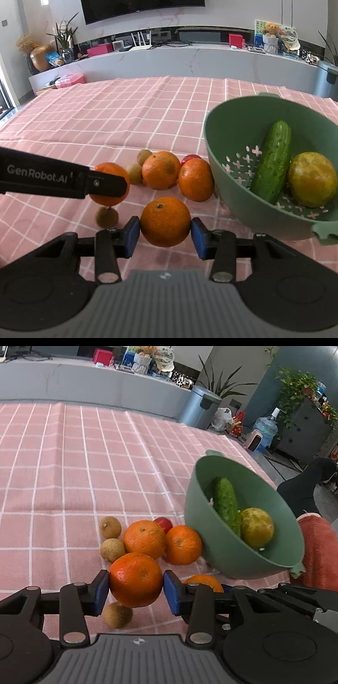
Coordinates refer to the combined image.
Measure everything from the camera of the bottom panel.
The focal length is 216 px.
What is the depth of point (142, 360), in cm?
134.8
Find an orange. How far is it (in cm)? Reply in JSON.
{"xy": [136, 580], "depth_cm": 14.1}
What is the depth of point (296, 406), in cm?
172.7
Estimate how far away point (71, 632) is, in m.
0.06
